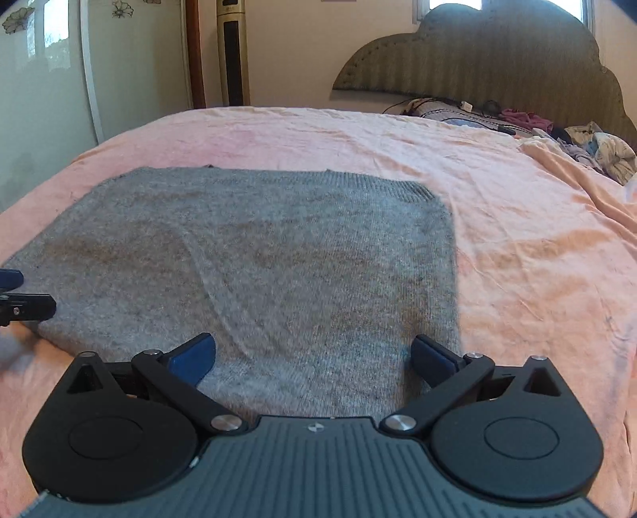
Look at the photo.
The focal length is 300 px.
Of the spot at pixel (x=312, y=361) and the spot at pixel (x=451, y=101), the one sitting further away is the spot at pixel (x=451, y=101).
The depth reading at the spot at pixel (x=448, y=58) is 103.3 centimetres.
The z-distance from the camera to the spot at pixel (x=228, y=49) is 101.0 centimetres.
